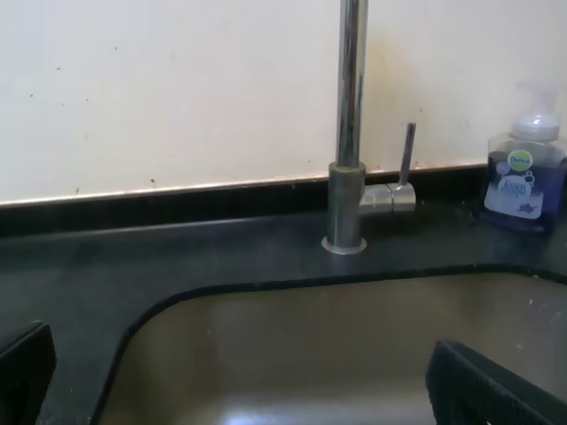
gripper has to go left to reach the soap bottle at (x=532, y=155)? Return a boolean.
false
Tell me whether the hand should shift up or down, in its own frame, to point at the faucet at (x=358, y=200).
down
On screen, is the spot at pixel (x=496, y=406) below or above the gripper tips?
below
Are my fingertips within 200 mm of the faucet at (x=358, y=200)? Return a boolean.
false
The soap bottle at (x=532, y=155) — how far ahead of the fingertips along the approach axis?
31.3 cm
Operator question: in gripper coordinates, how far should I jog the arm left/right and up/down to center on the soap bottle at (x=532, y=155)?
29.3 cm right; 5.5 cm down
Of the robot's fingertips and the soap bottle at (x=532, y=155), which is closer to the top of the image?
the soap bottle at (x=532, y=155)
